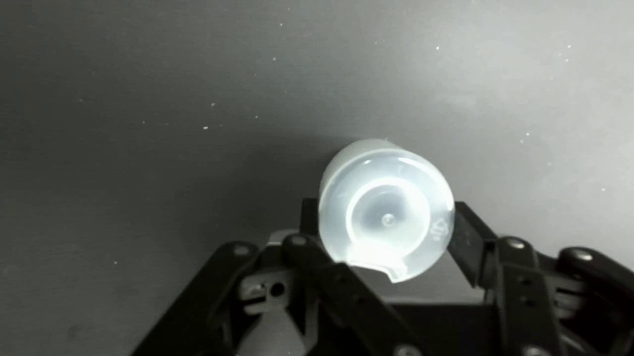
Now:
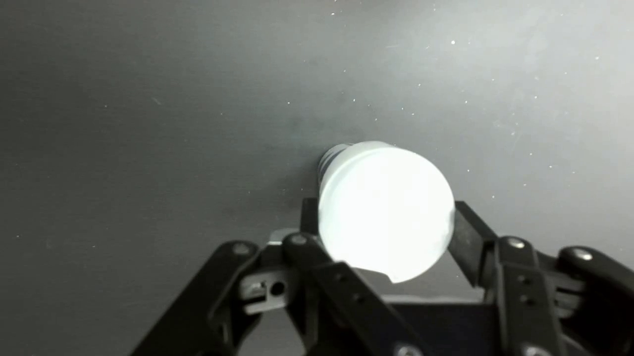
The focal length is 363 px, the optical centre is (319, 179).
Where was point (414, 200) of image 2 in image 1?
moved
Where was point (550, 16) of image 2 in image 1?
[581, 188]
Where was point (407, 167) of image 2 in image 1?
moved
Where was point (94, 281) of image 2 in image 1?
out of view
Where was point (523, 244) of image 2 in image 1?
on the gripper
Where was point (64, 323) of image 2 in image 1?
out of view
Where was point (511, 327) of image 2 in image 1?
on the gripper
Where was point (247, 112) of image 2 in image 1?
[42, 268]
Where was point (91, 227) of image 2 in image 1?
out of view
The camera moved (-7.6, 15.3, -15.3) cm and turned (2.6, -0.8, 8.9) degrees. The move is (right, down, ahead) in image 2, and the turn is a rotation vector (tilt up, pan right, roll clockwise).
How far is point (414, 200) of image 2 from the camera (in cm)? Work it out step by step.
Match in image 1: it moved, so can't triangulate
Depth by eye ≈ 15.7 cm
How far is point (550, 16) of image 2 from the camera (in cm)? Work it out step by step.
Match in image 1: (581, 188)
Lens distortion: small
Corrected for the turn = (581, 188) rotated by (-2.6, 0.8, -8.9) degrees = (588, 163)
Disparity in y = 163 - 16 = 147 px
Pixels from centre = 163 - 179 = -16 px
Depth = (focal length * move down - pixels from centre * move ahead) / disparity = (363 * 15.3 - (-16) * (-15.3)) / 147 = (5553.9 - 244.8) / 147 = 5309.1 / 147 = 36.1 cm
